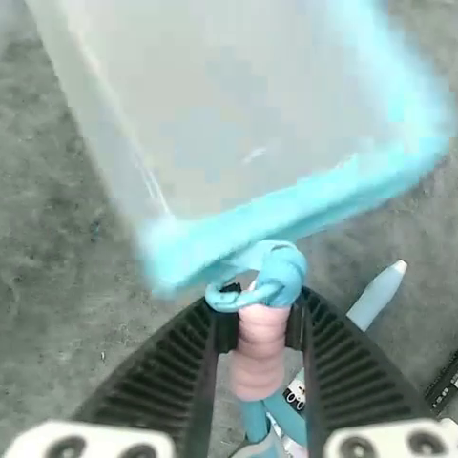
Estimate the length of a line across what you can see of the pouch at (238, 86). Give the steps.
True size ≈ 15.3 cm
Edges: (88, 152), (390, 20)
Size in pixels = √((390 − 88)² + (152 − 20)²) = 330 px
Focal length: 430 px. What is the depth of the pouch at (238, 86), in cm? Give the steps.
Depth = focal length × true size ÷ size in pixels = 430 × 15.3 ÷ 330 = 19.9 cm
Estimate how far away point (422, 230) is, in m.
0.202
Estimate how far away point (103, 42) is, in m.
0.189
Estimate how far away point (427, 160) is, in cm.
20.5
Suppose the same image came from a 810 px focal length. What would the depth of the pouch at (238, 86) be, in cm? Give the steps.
Depth = focal length × true size ÷ size in pixels = 810 × 15.3 ÷ 330 = 37.6 cm
